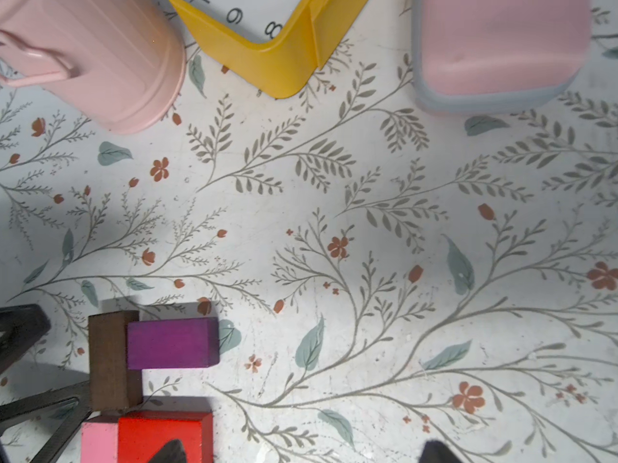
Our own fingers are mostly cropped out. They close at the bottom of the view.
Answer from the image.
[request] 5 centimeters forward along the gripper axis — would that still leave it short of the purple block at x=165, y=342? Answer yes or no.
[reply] yes
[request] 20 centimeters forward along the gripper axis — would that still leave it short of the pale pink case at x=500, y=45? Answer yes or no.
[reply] no
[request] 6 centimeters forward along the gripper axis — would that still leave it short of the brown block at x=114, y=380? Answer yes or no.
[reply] yes
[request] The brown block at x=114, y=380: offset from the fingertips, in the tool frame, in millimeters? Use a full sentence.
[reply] You'd move 129 millimeters to the left, 67 millimeters down and 99 millimeters forward.
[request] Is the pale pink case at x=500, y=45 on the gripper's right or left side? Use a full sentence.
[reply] Horizontally, the pale pink case at x=500, y=45 is offset from the gripper to the right.
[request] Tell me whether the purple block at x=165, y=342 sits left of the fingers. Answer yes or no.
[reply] yes
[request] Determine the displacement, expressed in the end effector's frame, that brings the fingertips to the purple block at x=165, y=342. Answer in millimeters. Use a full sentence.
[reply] The gripper should go 92 millimeters to the left, 42 millimeters down and 105 millimeters forward.
